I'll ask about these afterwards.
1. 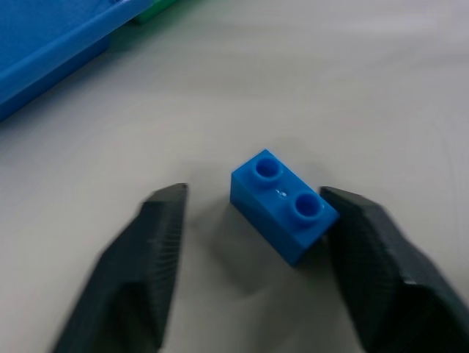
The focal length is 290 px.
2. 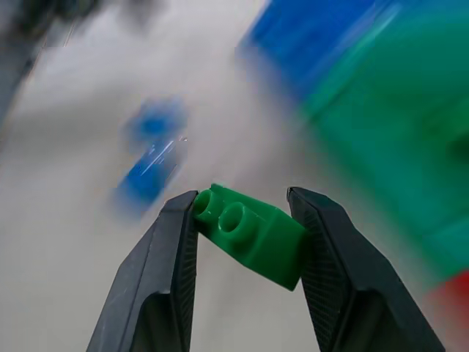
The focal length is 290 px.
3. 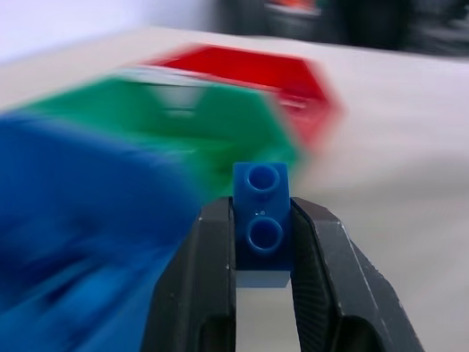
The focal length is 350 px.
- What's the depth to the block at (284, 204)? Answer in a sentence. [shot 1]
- Measured from the camera, the block at (284, 204) is 8.5 centimeters away.
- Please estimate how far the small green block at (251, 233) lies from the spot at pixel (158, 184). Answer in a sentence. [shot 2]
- The small green block at (251, 233) and the spot at pixel (158, 184) are 11.5 centimeters apart.
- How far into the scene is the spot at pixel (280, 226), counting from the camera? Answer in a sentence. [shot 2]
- The distance from the camera to the spot at pixel (280, 226) is 7.3 centimeters.
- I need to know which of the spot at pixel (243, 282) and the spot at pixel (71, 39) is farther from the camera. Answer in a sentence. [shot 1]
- Out of the spot at pixel (243, 282) and the spot at pixel (71, 39), the one further from the camera is the spot at pixel (71, 39).
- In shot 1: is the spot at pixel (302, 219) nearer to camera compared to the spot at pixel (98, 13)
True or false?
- True
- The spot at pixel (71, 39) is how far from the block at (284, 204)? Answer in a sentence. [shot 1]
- The distance of the block at (284, 204) from the spot at pixel (71, 39) is about 10.6 centimeters.
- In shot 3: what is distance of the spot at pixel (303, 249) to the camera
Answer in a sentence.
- Looking through the camera, the spot at pixel (303, 249) is about 7.6 centimeters away.
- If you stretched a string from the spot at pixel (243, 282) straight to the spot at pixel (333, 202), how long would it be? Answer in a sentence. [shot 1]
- The distance of the spot at pixel (243, 282) from the spot at pixel (333, 202) is about 3.9 centimeters.
